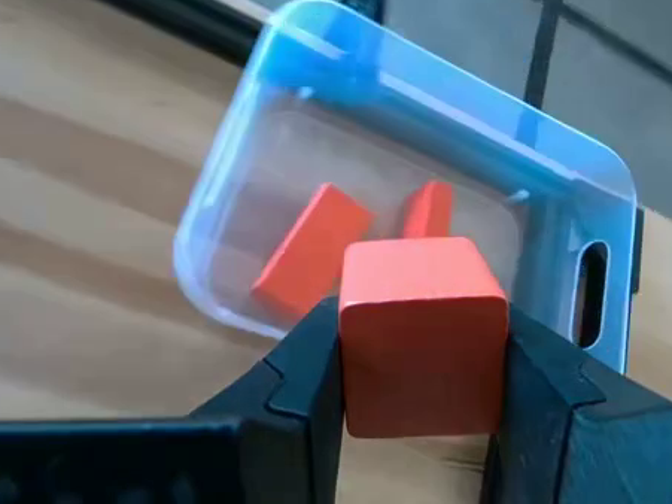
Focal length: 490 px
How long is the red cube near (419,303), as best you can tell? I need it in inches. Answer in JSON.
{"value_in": 1.6}
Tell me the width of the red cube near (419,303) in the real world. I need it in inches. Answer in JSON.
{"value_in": 1.2}
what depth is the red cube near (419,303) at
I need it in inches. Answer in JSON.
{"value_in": 3.3}
